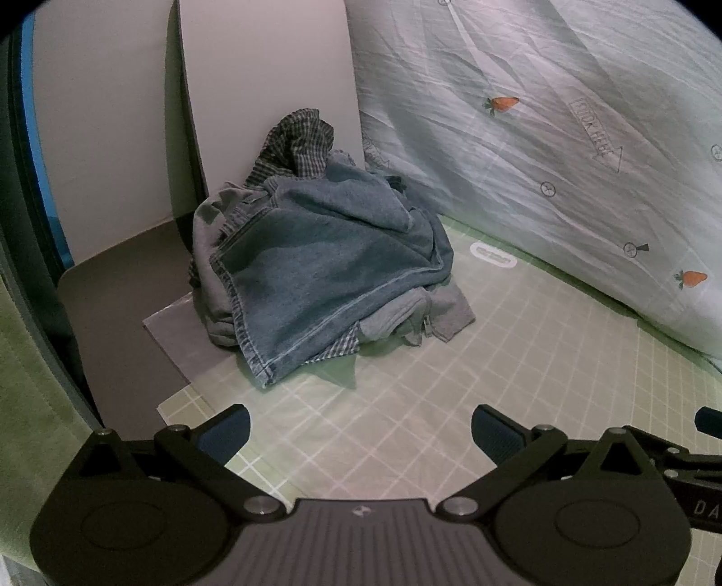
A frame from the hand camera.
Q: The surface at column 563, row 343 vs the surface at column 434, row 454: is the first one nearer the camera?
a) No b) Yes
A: a)
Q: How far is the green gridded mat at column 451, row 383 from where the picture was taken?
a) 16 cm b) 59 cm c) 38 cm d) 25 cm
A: c)
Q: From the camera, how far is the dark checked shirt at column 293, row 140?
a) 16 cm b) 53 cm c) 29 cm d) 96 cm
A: b)
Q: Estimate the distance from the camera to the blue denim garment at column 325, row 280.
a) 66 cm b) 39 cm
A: b)
